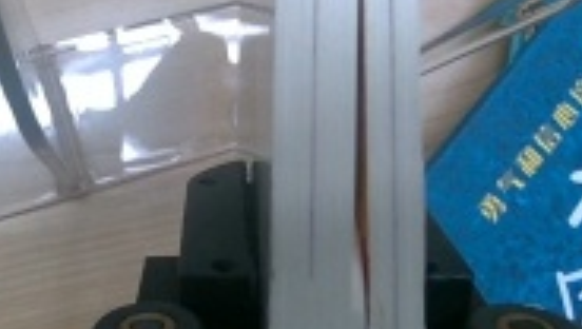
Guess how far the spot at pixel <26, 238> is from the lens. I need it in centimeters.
About 20.4 cm
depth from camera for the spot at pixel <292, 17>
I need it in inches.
About 3.1 in
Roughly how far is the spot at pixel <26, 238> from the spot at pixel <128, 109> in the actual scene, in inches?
About 2.0 in
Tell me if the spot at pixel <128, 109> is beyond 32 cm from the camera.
Nope
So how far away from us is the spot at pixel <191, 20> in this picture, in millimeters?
About 222 mm
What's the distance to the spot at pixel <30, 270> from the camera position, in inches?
About 8.0 in
